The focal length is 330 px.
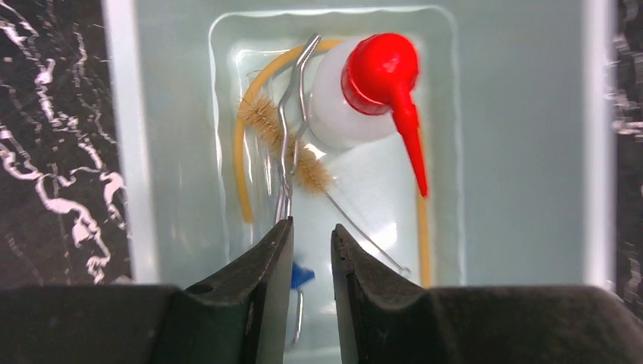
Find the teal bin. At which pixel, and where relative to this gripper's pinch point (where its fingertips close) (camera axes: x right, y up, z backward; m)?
[523, 152], offset (0.121, 0.037, -0.037)

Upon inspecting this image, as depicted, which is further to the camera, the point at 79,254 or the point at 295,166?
the point at 79,254

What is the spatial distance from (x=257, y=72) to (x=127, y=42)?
14.2 centimetres

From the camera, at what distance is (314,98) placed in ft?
0.614

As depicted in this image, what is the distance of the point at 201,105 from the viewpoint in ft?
0.666

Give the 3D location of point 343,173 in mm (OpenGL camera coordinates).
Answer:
(23, 10, -280)

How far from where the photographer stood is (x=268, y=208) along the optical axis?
27.4 cm

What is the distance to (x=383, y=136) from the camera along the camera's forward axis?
7.12 inches

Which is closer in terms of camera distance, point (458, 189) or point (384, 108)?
point (384, 108)

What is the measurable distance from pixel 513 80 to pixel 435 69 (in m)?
0.089

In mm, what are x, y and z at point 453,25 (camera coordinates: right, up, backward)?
(103, 119, -243)

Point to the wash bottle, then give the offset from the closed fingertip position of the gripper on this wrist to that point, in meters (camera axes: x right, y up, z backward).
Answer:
(352, 94), offset (0.020, 0.060, -0.002)

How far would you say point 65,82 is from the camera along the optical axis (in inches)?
10.30

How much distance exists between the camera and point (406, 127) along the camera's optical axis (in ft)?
0.455

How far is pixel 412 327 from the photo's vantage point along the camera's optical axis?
0.042 metres

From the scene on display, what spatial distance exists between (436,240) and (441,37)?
0.167m

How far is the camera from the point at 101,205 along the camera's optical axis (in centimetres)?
27.2

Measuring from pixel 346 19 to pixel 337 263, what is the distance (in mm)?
205

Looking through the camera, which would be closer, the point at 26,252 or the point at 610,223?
the point at 26,252
